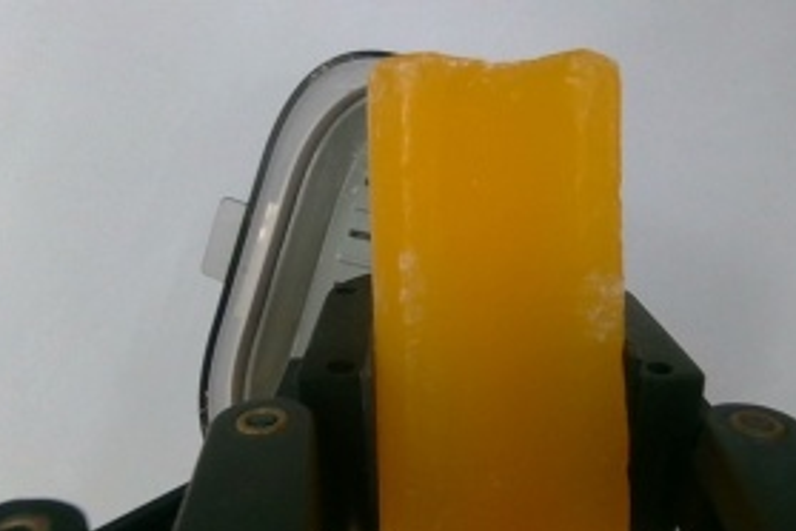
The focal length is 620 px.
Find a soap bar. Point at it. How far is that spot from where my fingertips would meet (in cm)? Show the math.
Where the fingertips would meet: at (461, 316), depth ≈ 10.8 cm
Soap bar: at (495, 135), depth ≈ 8.0 cm
Ahead = object depth - fingertip depth = 8.0 - 10.8 = -2.8 cm
Right of the fingertips ≈ 0.3 cm
Down from the fingertips ≈ -2.2 cm
Distance = sqrt(ahead^2 + right^2 + down^2) = sqrt((-2.8)^2 + 0.3^2 + (-2.2)^2) = 3.6 cm
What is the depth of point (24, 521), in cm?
6.2
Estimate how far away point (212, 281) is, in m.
0.22
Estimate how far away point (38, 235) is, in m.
0.22
